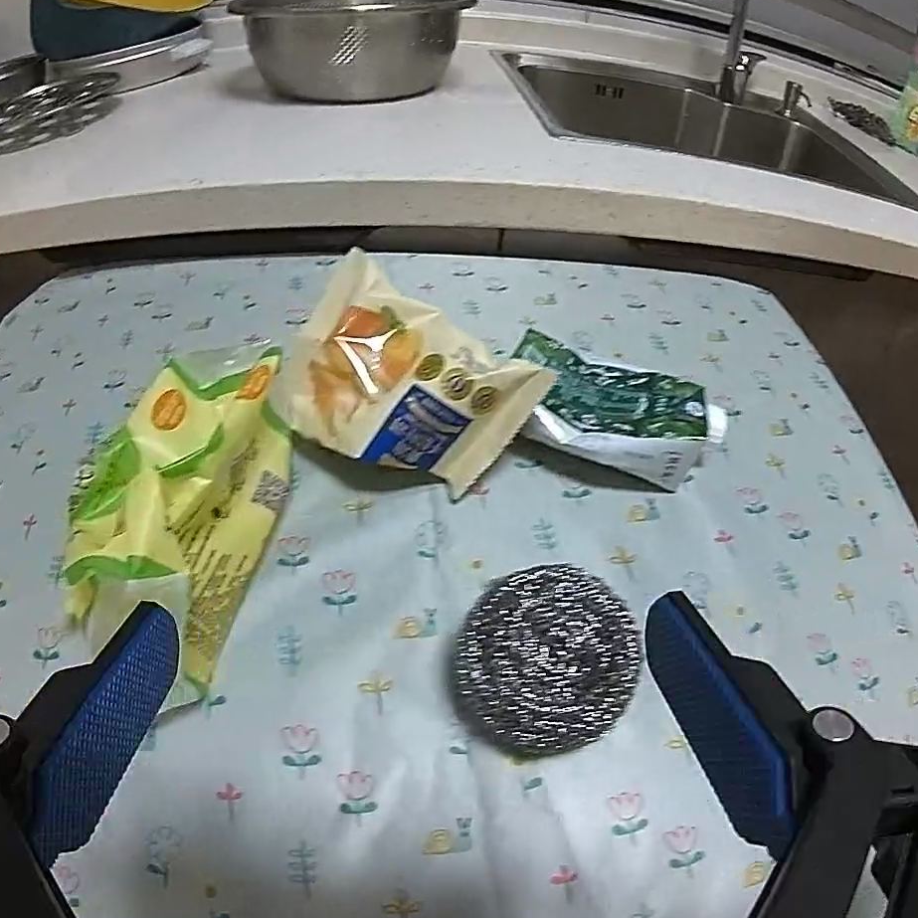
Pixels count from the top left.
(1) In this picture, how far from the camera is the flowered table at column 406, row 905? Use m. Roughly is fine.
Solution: Maybe 0.18 m.
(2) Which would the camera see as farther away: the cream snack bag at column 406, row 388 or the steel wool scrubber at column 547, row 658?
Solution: I'd go with the cream snack bag.
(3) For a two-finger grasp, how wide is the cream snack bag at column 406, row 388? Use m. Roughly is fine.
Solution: 0.09 m or so.
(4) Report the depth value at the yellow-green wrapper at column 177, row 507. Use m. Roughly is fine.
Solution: The camera is 0.22 m from the yellow-green wrapper at column 177, row 507.
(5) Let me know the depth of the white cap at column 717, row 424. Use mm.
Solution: The camera is 310 mm from the white cap at column 717, row 424.
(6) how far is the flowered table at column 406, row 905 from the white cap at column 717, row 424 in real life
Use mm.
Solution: roughly 283 mm
